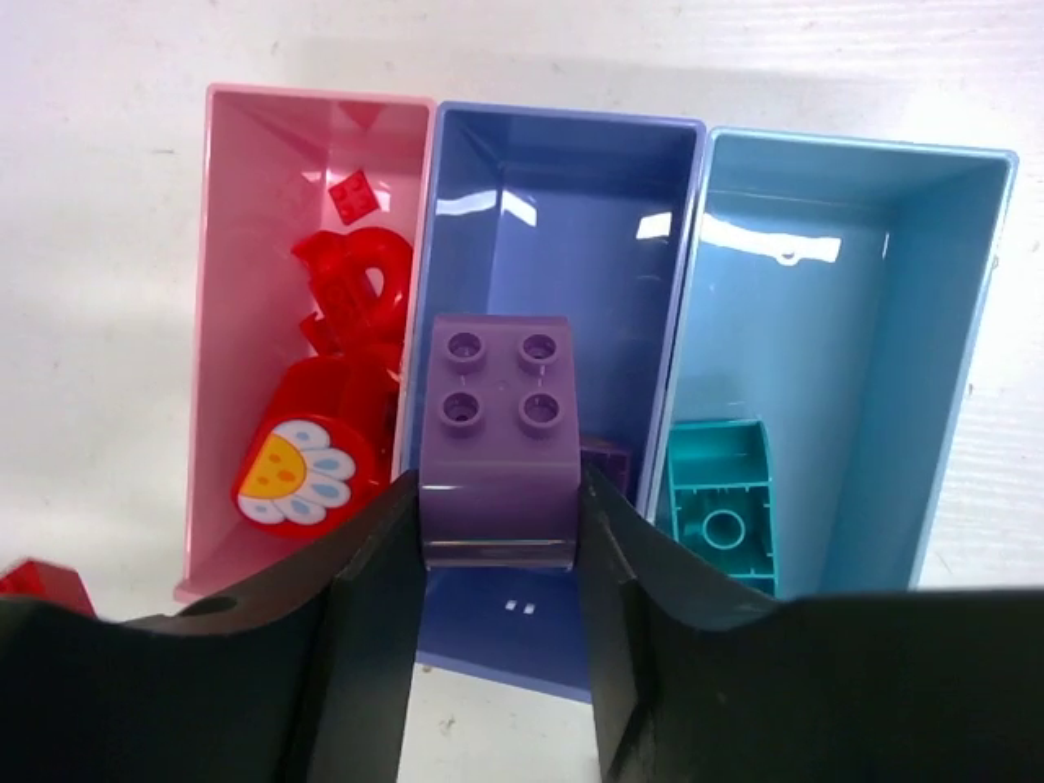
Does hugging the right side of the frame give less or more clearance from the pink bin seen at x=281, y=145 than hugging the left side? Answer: More
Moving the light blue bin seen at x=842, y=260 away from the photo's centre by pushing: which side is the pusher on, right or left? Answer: Left
